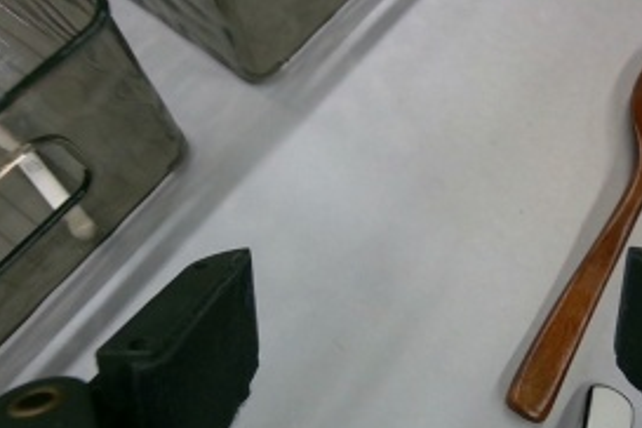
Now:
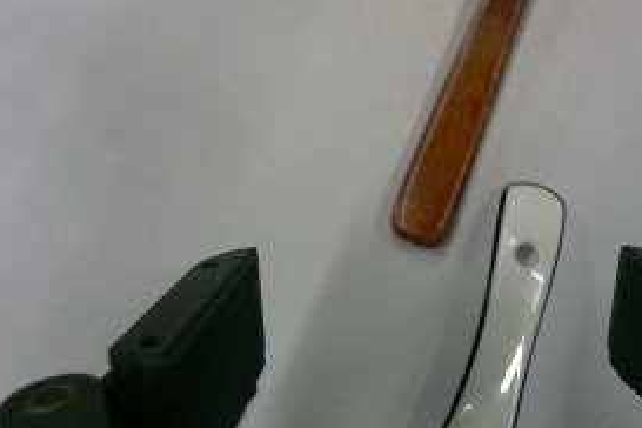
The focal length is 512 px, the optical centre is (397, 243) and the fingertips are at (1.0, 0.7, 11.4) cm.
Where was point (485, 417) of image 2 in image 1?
out of view
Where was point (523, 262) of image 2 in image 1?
out of view
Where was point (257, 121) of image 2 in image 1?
[417, 302]
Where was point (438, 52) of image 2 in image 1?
[550, 281]
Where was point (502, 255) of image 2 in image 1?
out of view
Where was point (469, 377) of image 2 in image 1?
out of view
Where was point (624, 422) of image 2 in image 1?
out of view
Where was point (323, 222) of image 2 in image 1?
[453, 386]
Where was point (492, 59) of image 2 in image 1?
[591, 294]
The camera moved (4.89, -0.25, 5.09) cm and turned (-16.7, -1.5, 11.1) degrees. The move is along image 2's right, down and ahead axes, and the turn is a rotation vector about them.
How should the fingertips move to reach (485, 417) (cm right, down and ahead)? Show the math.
In image 1: out of view, so can't triangulate
Depth ≈ 12.5 cm
Right of the camera = (x − centre x) × depth ÷ focal length = (485 − 397) × 12.5 ÷ 512 = 2.1 cm
Down from the camera = (y − centre y) × depth ÷ focal length = (417 − 243) × 12.5 ÷ 512 = 4.2 cm
From the fingertips = (right, down, depth) − fingertips = (2.1, 4.2, 12.5) − (1.0, 0.7, 11.4) = (1.1, 3.5, 1.1) cm
Between the fingers? no
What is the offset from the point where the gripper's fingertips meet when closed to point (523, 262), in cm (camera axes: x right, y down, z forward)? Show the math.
In image 1: out of view, so can't triangulate
Depth ≈ 12.6 cm
Right of the camera = (x − centre x) × depth ÷ focal length = (523 − 397) × 12.6 ÷ 512 = 3.1 cm
Down from the camera = (y − centre y) × depth ÷ focal length = (262 − 243) × 12.6 ÷ 512 = 0.5 cm
From the fingertips = (right, down, depth) − fingertips = (3.1, 0.5, 12.6) − (1.0, 0.7, 11.4) = (2.1, -0.2, 1.2) cm
Between the fingers? maybe
